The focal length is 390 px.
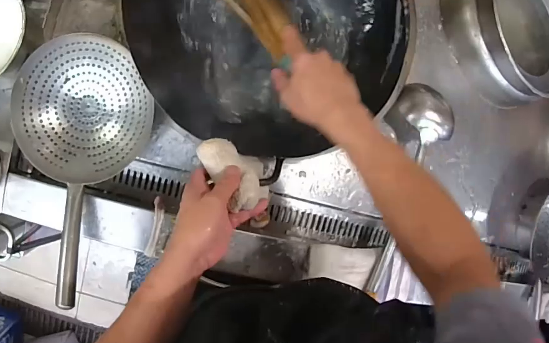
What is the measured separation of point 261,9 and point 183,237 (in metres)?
0.356

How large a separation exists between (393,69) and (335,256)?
32.8cm

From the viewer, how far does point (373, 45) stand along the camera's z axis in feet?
1.925

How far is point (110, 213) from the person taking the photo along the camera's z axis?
601 mm

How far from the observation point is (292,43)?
0.515m

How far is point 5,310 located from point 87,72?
121.3cm

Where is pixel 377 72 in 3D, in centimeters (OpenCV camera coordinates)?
(16.7, -15.2, 57.9)

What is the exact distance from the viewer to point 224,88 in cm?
57.0

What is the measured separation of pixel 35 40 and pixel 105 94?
156mm

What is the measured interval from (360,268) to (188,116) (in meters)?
0.406

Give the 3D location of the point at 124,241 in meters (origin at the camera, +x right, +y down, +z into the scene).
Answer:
(-0.247, 0.118, 0.603)

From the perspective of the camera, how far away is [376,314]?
31.0 cm

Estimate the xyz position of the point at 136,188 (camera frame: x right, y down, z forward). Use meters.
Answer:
(-0.247, 0.031, 0.660)

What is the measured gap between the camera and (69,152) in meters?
0.580

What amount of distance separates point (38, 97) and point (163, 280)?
0.395 metres

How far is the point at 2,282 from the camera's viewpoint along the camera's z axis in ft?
3.963

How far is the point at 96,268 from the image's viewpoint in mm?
1291

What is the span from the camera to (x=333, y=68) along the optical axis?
1.513 feet
